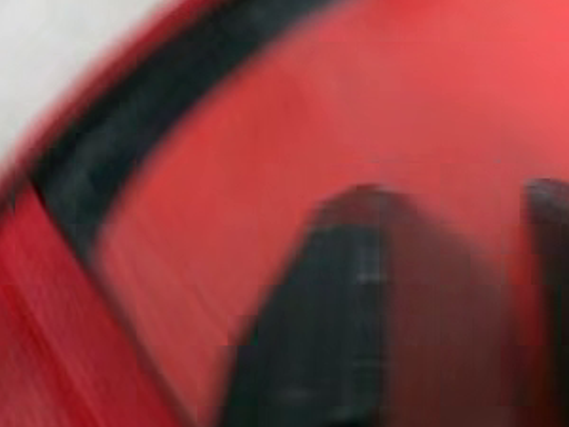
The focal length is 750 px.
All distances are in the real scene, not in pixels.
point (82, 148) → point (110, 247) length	0.014 meters
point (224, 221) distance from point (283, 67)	0.027 meters
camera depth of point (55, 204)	0.101 meters
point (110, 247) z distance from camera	0.101 meters
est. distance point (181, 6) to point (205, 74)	0.012 meters
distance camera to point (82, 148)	0.104 meters
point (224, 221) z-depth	0.101 meters
